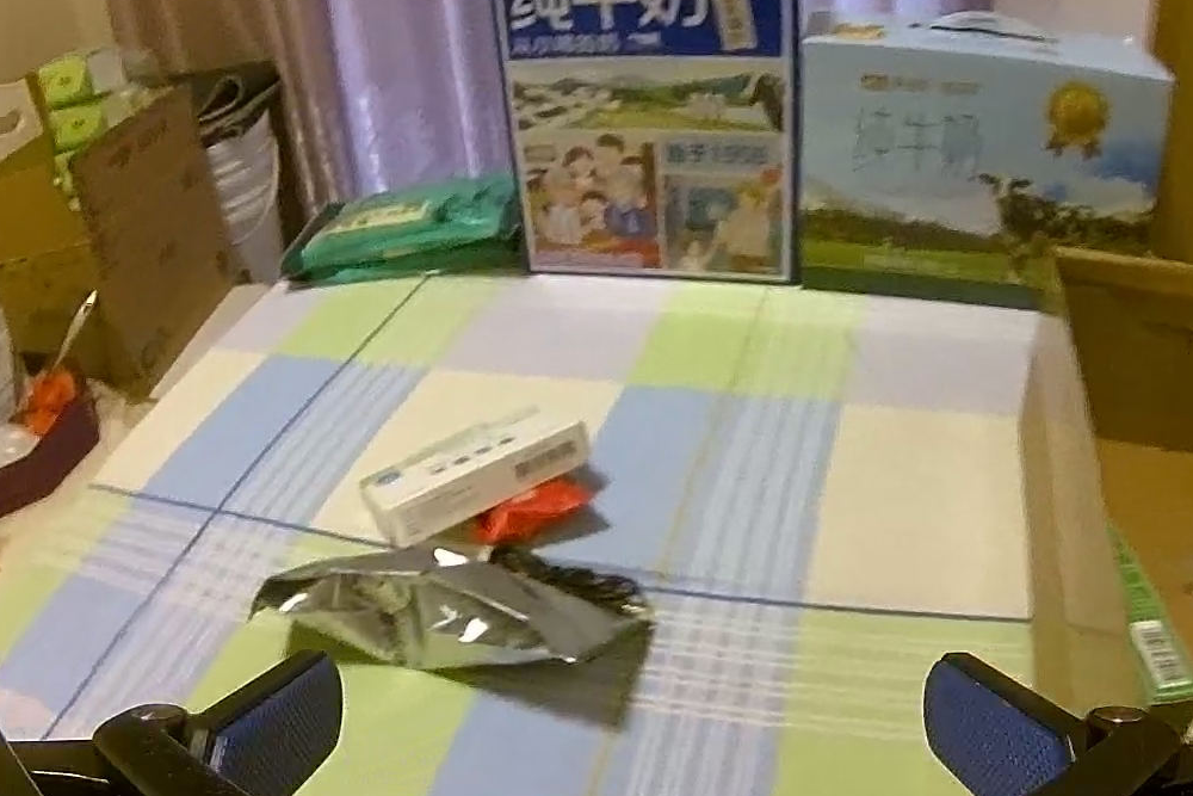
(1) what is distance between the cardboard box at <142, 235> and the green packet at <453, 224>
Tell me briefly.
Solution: Roughly 78.7 centimetres in a straight line.
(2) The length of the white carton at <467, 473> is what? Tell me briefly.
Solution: 12.4 centimetres or so.
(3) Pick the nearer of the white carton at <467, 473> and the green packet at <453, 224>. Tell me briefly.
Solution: It's the white carton.
